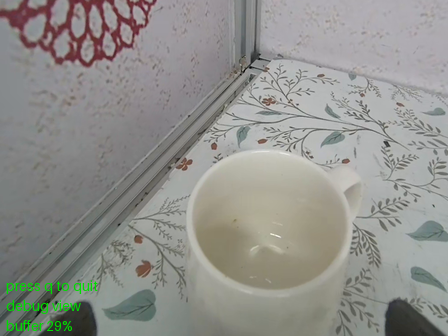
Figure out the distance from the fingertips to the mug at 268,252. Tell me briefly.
12.6 cm from the fingertips.

